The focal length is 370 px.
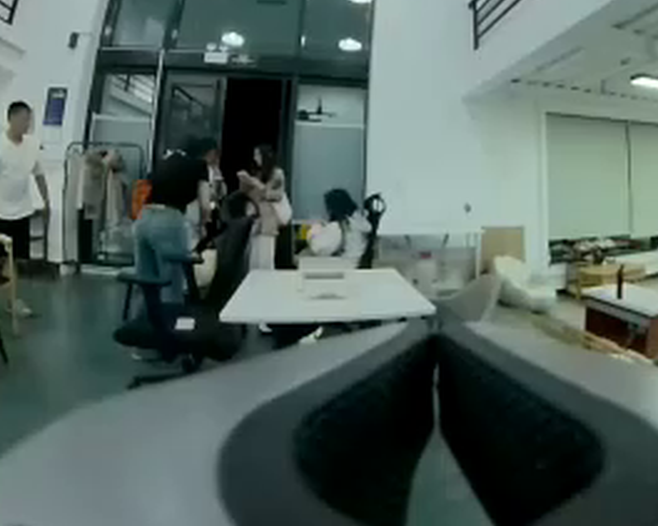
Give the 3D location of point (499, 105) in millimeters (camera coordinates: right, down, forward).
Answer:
(2090, -1903, 4050)

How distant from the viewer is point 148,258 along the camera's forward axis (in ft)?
7.767

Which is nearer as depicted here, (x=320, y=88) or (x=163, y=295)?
(x=163, y=295)

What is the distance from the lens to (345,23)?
412.4cm

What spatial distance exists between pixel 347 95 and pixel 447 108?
1.248m

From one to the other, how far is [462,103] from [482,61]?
2.107ft

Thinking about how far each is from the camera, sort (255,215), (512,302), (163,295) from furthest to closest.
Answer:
(512,302)
(163,295)
(255,215)

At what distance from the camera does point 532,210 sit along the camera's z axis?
4.324 metres

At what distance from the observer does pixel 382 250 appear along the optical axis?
4075mm

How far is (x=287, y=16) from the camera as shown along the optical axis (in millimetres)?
4113

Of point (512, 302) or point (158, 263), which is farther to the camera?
point (512, 302)

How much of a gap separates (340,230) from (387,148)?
1870 mm

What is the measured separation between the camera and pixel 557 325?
320.9 centimetres

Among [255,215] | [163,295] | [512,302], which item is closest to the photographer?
[255,215]

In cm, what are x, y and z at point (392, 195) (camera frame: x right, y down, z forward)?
(71.1, -75.4, 426.6)

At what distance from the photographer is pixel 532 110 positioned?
4067 millimetres

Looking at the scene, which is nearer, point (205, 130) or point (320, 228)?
point (320, 228)

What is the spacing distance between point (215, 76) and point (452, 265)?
3579mm

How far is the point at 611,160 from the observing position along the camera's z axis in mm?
4314

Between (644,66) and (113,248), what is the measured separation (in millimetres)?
6653

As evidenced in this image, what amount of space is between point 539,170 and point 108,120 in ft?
17.970

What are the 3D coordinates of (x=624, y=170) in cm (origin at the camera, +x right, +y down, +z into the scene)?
(432.7, -113.5, 435.1)

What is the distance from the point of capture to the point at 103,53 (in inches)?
160.91
